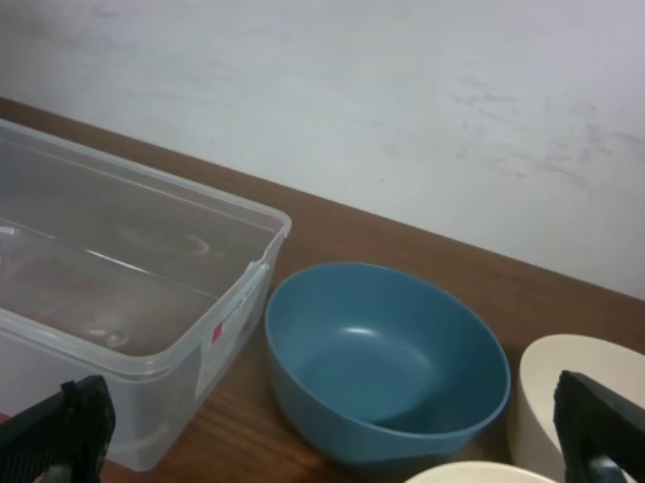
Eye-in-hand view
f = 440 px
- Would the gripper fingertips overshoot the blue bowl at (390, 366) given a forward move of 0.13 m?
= no
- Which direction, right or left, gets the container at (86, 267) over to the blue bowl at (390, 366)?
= right
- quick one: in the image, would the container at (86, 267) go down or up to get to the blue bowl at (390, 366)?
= down
